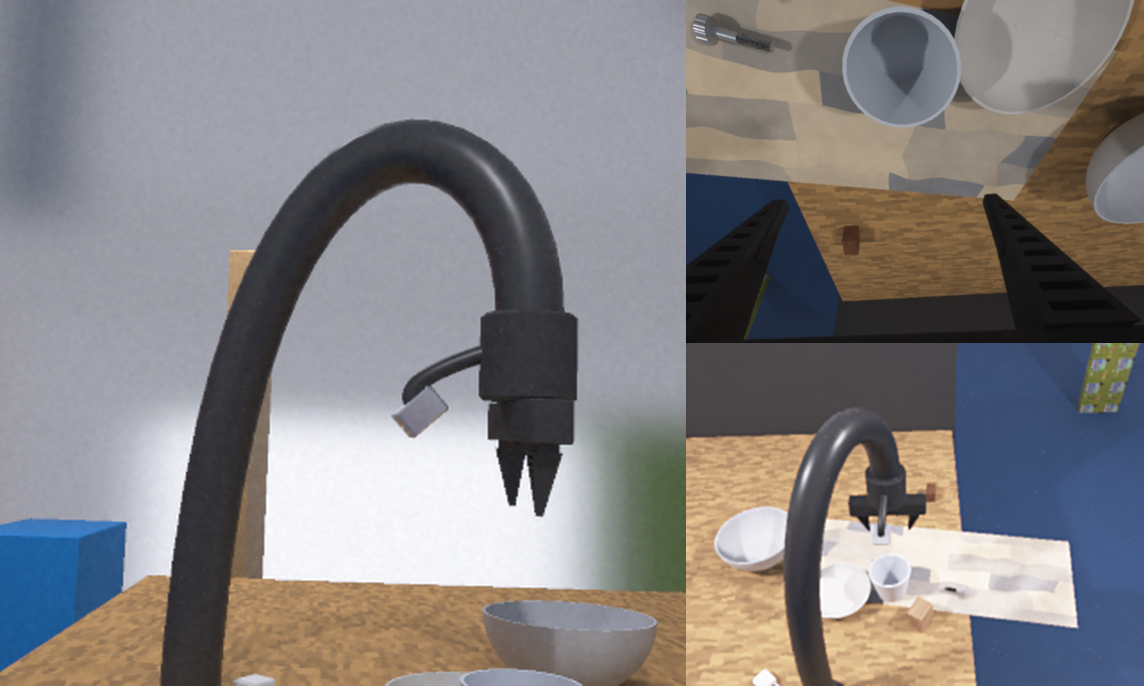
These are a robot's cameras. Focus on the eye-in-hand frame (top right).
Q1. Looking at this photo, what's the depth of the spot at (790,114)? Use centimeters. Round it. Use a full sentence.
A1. The camera is separated from the spot at (790,114) by 29 cm.

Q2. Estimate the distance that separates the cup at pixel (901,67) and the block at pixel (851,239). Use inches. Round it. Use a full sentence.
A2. Measured in 3D, the distance from the cup at pixel (901,67) to the block at pixel (851,239) is 12 in.

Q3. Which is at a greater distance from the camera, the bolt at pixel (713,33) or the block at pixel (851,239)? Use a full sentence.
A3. Of the bolt at pixel (713,33) and the block at pixel (851,239), the one sitting further away is the block.

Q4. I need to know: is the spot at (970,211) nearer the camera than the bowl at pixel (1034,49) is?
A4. no

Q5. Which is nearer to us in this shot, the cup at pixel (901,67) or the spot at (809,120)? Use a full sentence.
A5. Of the two, the cup at pixel (901,67) and the spot at (809,120), the one nearest the camera is the cup at pixel (901,67).

